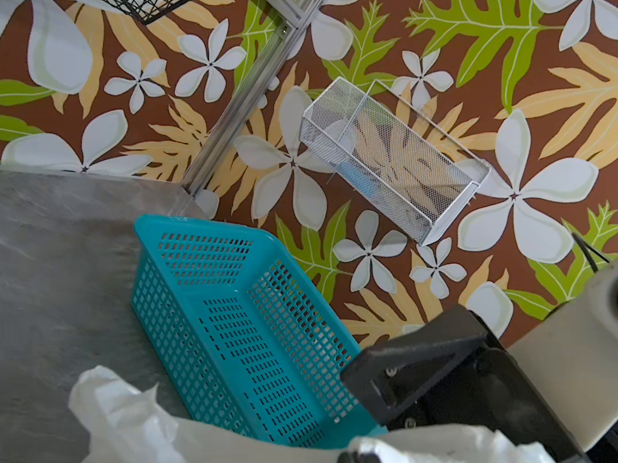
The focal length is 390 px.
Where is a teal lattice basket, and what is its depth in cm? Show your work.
Position in the image: (253, 343)
Edges: (169, 374), (319, 293)
Apparent size = √((319 − 169)² + (374 − 293)²) = 170 px
Actual size ≈ 24.5 cm
Distance = focal length × actual size / apparent size = 390 × 24.5 / 170 = 56.2 cm
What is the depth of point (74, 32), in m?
0.484
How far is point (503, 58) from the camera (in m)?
0.619
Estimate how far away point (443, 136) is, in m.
0.661
